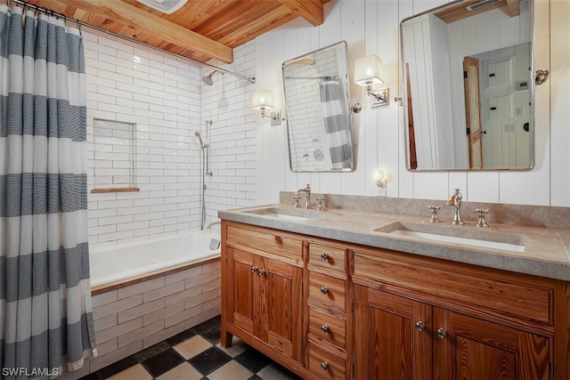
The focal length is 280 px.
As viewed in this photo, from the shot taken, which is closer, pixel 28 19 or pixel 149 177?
pixel 28 19

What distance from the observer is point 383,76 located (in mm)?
1806

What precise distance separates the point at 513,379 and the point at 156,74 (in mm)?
3487

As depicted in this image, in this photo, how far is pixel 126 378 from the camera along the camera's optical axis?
167 cm

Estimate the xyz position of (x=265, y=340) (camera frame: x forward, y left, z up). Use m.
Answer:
(1.69, 0.12, -0.92)

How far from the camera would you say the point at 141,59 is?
2.84 m

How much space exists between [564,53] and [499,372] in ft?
4.58

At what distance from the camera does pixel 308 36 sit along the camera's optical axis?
222cm

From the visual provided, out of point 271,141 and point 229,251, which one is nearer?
point 229,251

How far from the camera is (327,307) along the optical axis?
4.57 ft

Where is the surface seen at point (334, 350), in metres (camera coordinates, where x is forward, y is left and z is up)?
(1.37, -0.24, -0.79)

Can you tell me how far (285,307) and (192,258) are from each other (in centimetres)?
103

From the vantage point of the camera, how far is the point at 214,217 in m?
3.21

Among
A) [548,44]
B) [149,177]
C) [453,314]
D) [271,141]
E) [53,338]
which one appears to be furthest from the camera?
[149,177]

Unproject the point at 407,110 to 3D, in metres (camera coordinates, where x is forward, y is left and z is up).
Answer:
(1.71, -0.75, 0.49)

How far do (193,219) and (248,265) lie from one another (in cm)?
176

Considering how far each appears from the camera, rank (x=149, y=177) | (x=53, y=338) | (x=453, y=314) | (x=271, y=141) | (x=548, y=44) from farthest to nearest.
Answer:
(x=149, y=177) > (x=271, y=141) > (x=53, y=338) > (x=548, y=44) > (x=453, y=314)

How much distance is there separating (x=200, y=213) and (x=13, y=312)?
200 centimetres

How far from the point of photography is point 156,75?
116 inches

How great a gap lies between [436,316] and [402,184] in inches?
34.3

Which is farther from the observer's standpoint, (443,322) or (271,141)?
(271,141)

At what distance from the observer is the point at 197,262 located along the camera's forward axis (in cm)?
224

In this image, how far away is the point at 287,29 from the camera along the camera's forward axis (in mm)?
2363
